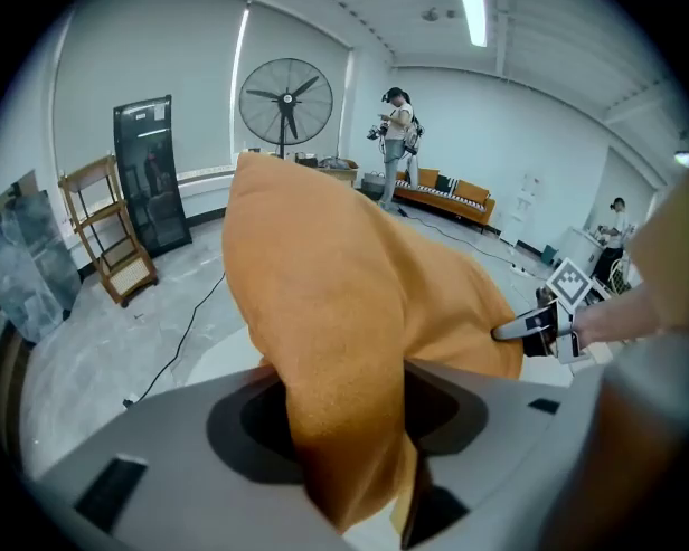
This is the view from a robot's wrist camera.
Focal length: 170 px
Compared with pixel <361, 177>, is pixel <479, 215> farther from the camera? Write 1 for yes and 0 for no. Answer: 0
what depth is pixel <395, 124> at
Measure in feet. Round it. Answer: Somewhere near 5 ft.
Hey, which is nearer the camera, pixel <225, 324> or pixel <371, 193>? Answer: The closer one is pixel <225, 324>.
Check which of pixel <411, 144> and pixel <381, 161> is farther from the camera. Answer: Pixel <381, 161> is the farther one.
